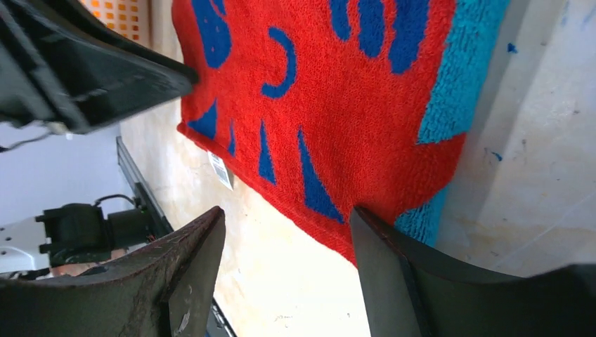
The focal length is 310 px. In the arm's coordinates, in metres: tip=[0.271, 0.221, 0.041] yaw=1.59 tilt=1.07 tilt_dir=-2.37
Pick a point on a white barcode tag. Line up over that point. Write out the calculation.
White barcode tag: at (222, 177)
Spot straight below the gripper: (318, 205)
Offset right in the picture ≈ -0.142 m
Offset up in the picture ≈ -0.009 m (as if seen from straight overhead; perspective puts the point's pixel above the landing spot)
Picture right, in the arm's axes = (cos(yaw), sin(yaw)) = (cos(1.59), sin(1.59)) = (-0.019, 1.000)
Picture up, in the arm's axes = (-sin(yaw), cos(yaw)) = (-1.000, -0.019)
Move = offset right × picture right + offset up × picture up = -0.142 × (-0.019, 1.000) + (-0.009) × (-1.000, -0.019) = (0.012, -0.142) m
Target = tip + move = (0.271, 0.221) + (0.012, -0.142) = (0.283, 0.079) m
Distance to move = √(0.012² + (-0.142)²) = 0.143 m
Lined up before moving (within 0.02 m)? 0.143 ≥ 0.02, so no
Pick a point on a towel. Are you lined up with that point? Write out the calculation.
Towel: at (329, 104)
Spot straight below the gripper: (318, 205)
Offset right in the picture ≈ 0.011 m
Offset up in the picture ≈ 0.052 m
Picture right, in the arm's axes = (cos(yaw), sin(yaw)) = (cos(1.59), sin(1.59)) = (-0.019, 1.000)
Picture up, in the arm's axes = (-sin(yaw), cos(yaw)) = (-1.000, -0.019)
Move = offset right × picture right + offset up × picture up = 0.011 × (-0.019, 1.000) + 0.052 × (-1.000, -0.019) = (-0.052, 0.010) m
Target = tip + move = (0.271, 0.221) + (-0.052, 0.010) = (0.219, 0.231) m
Distance to move = √((-0.052)² + 0.010²) = 0.053 m
Lined up (within 0.02 m)? 0.053 ≥ 0.02, so no
